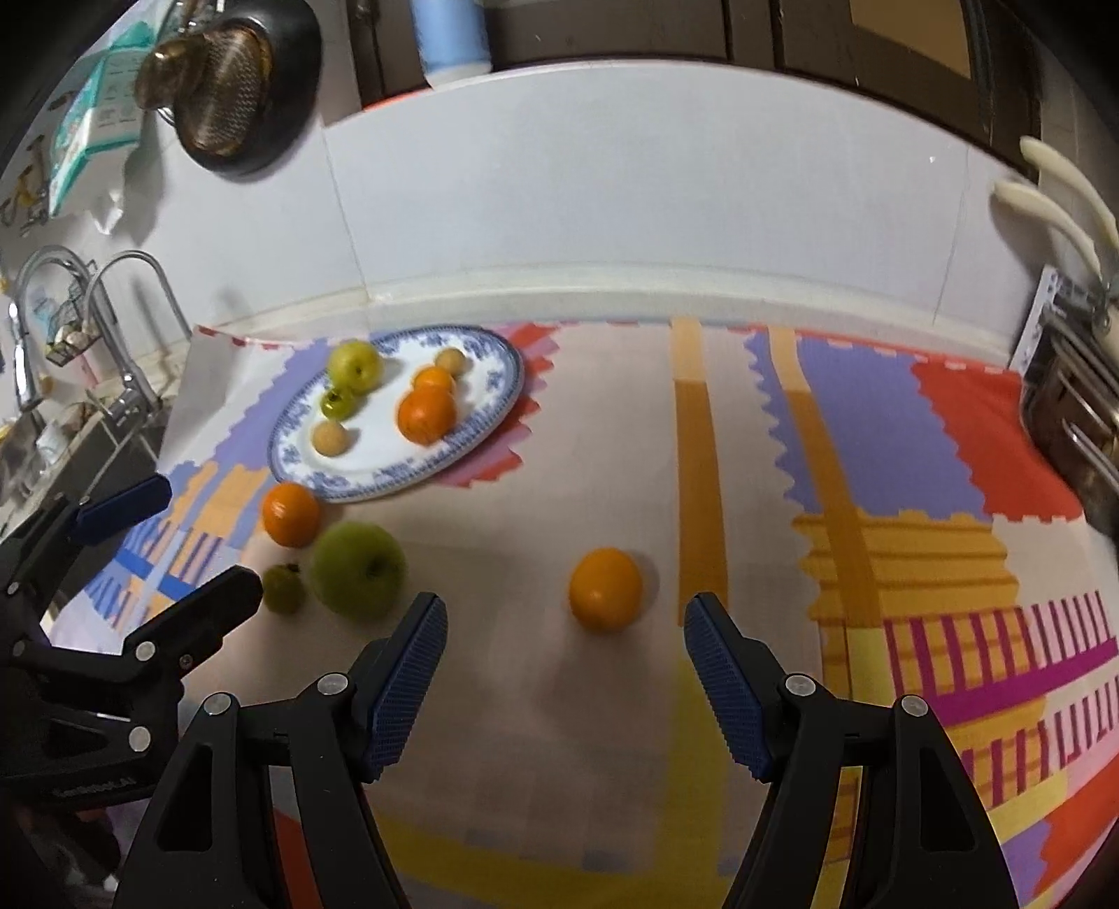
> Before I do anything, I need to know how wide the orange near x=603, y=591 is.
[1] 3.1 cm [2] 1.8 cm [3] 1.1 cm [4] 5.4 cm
1
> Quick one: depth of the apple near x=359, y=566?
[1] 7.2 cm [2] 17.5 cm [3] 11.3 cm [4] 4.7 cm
2
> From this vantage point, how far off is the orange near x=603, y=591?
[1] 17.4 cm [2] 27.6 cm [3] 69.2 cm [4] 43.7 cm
1
